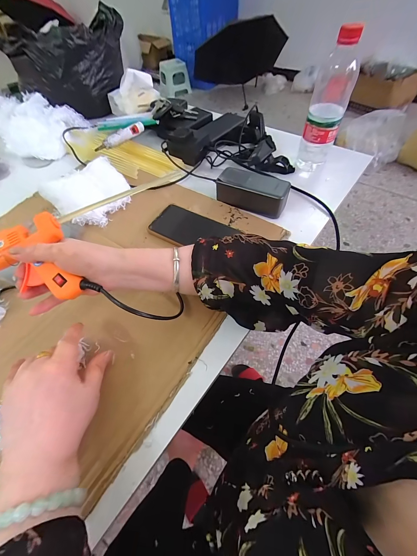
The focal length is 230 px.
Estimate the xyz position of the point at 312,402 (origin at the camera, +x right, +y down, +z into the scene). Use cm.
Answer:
(10.1, 12.1, 22.7)

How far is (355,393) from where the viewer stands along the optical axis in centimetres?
19.9

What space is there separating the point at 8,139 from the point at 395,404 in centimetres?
90.2

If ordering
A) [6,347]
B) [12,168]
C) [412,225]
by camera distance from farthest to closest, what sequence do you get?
[412,225] > [12,168] > [6,347]

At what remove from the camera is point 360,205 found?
1.592m

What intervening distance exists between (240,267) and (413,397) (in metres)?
0.194

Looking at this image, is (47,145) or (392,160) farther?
(392,160)

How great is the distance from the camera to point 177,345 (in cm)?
30.6

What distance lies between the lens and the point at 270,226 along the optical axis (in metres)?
0.426

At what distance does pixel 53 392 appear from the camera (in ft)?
0.709

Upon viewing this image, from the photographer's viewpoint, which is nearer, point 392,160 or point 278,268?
point 278,268

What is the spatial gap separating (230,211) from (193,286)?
213 mm

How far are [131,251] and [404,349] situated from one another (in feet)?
0.942

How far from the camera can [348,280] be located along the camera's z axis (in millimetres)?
223

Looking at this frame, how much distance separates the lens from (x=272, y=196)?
40.9 cm

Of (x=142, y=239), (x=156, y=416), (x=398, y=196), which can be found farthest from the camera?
(x=398, y=196)

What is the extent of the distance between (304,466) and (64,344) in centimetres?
26.4

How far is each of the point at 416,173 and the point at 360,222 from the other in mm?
787

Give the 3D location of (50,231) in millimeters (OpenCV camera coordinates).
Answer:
(-196, -57, 290)

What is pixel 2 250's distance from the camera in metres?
0.283

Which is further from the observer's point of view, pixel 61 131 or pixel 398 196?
pixel 398 196

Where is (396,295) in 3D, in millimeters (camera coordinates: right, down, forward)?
(154, 14, 192)

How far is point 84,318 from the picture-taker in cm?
33.7
